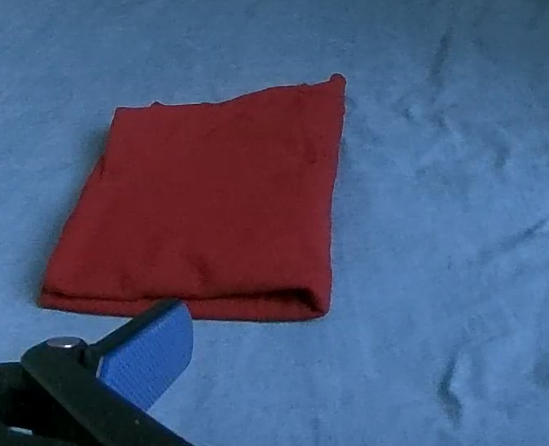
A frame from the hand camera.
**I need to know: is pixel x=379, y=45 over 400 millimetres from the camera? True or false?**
true

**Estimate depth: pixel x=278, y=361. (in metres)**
0.396 metres, roughly.

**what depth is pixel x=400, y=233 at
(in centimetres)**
Looks like 49.2 centimetres.

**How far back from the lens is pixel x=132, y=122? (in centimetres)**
Estimated at 59.4 centimetres.

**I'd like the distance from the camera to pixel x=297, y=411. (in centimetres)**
36.4 centimetres.

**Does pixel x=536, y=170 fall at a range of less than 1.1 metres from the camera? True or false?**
true

